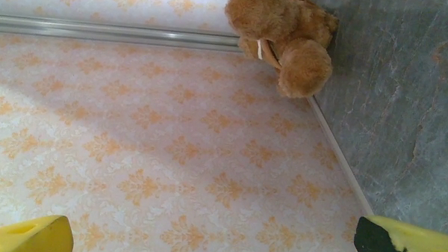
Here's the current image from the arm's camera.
> Camera view: the brown teddy bear seen at <286, 31> left or right of the gripper? Reply in plain English.
For the brown teddy bear seen at <286, 31>, it's right.
> How far past the fingertips, in the pointing direction, is the brown teddy bear seen at <286, 31>? Roughly is fine. Reply in plain English.
Around 354 mm to go.
